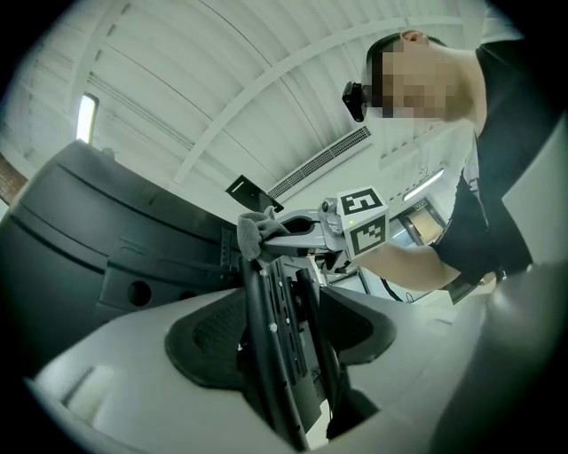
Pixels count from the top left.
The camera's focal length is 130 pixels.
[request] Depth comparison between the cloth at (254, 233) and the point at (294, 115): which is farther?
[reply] point at (294, 115)
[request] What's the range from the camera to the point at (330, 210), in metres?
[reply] 0.206
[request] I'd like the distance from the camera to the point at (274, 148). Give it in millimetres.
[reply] 1422
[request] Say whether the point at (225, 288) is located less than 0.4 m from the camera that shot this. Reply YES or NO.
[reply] YES.
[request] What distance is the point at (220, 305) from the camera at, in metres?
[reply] 0.061
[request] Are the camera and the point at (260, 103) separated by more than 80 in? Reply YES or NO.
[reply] NO.
